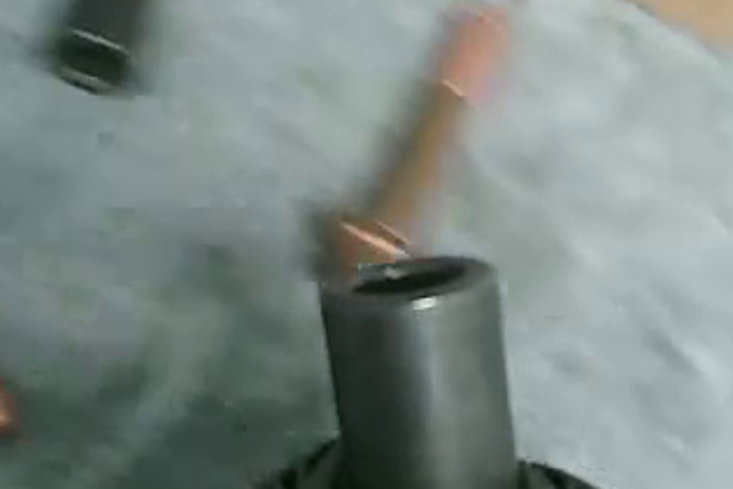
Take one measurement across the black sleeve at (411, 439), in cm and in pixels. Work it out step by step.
Real size ~ 1.8 cm
Endpoints: (341, 449), (512, 427)
Apparent size = sqrt((512 - 341)**2 + (449 - 427)**2) = 172 px
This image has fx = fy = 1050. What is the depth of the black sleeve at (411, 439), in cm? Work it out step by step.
Distance from the camera = focal length * real size / apparent size = 1050 * 1.8 / 172 = 11.0 cm
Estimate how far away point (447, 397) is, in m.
0.10
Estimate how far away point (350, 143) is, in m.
0.20
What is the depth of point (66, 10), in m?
0.19
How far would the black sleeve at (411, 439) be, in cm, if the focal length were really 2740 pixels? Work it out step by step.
Distance from the camera = focal length * real size / apparent size = 2740 * 1.8 / 172 = 28.7 cm
